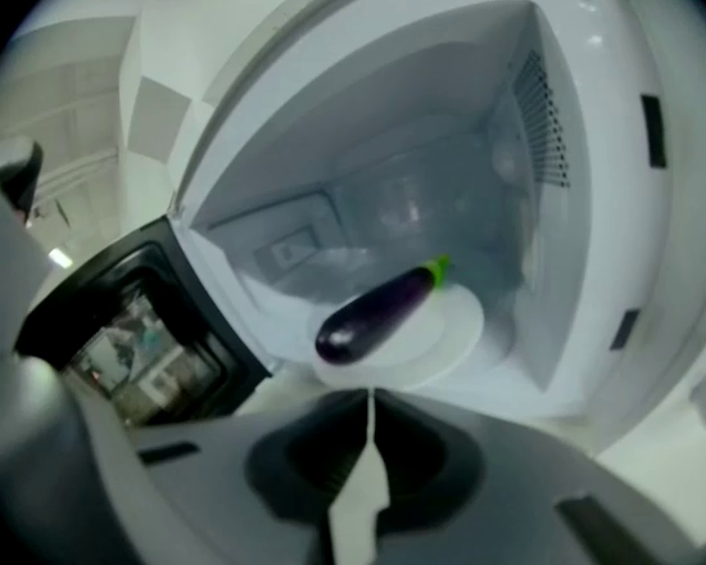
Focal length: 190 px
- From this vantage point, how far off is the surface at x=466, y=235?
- Approximately 25.8 cm.
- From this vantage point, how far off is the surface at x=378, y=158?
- Approximately 25.7 cm.
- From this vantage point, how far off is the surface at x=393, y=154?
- Approximately 24.8 cm.
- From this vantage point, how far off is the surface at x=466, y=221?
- Approximately 24.9 cm.
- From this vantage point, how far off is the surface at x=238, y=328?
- Approximately 20.9 cm.
